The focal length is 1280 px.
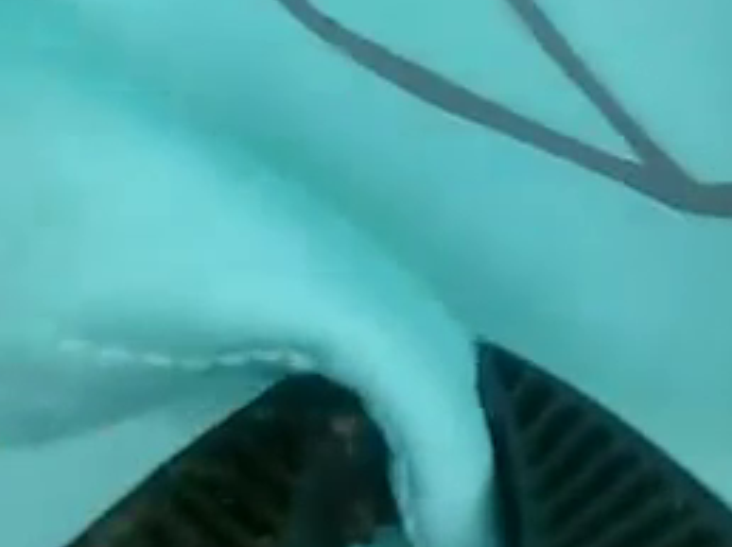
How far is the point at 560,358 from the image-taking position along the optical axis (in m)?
0.142

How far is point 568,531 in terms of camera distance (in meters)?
0.105

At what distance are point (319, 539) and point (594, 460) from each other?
0.025m

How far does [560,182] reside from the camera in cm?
13.4

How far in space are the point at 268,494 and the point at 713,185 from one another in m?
0.056

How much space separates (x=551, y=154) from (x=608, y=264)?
1.4 cm

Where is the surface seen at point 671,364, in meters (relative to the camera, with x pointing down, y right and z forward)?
(0.010, 0.034, 0.140)

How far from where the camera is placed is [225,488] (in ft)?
0.370

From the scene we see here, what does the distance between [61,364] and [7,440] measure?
0.017 meters

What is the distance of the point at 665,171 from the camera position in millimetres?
131

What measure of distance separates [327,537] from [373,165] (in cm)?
4.0

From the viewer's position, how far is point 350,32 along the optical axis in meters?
0.129

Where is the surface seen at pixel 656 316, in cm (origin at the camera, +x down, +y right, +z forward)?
(0.5, 3.2, 13.9)

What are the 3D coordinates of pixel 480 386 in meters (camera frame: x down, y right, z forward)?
(0.011, 0.011, 0.128)

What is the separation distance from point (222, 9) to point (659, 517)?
0.065 m

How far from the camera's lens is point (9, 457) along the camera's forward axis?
0.486 ft

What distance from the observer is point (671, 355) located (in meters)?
0.140

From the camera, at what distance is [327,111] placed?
0.133 meters
